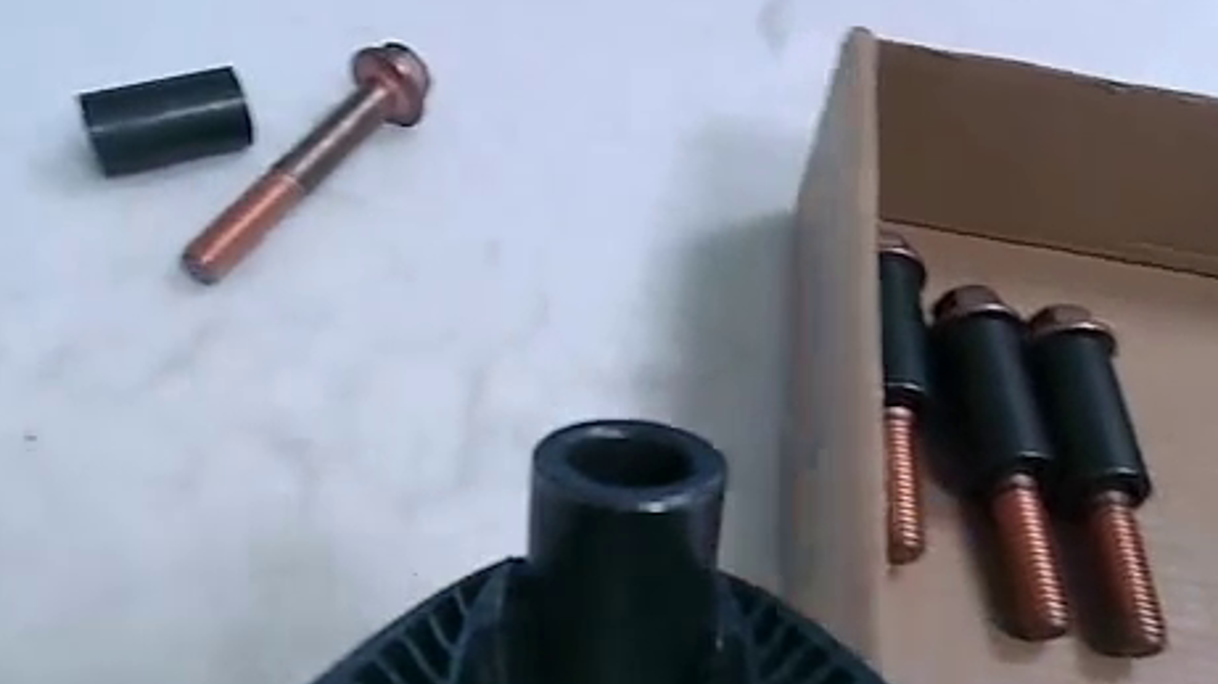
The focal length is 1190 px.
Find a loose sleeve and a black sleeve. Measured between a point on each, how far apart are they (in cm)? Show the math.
Loose sleeve: at (167, 120), depth ≈ 27.3 cm
Black sleeve: at (622, 614), depth ≈ 12.0 cm
Offset across the image ≈ 13.8 cm
Depth offset = 27.3 - 12.0 = 15.3 cm
Straight-line distance = √(offset across the image² + depth offset²) = √(13.8² + 15.3²) = 20.6 cm
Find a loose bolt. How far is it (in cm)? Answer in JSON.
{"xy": [299, 162], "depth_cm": 27.0}
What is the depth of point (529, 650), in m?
0.127
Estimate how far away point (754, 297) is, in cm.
27.7
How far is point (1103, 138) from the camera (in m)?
0.270
